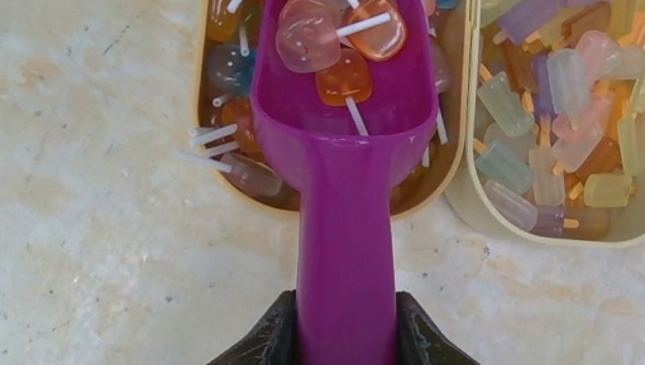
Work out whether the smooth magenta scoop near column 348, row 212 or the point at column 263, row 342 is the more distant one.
the smooth magenta scoop near column 348, row 212
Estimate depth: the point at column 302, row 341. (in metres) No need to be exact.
It's 0.12 metres away.
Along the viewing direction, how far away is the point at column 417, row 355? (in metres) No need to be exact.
Around 0.10 metres.
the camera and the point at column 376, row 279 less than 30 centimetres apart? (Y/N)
Y
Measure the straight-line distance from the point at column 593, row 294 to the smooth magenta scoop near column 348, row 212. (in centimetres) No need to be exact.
roughly 18 centimetres
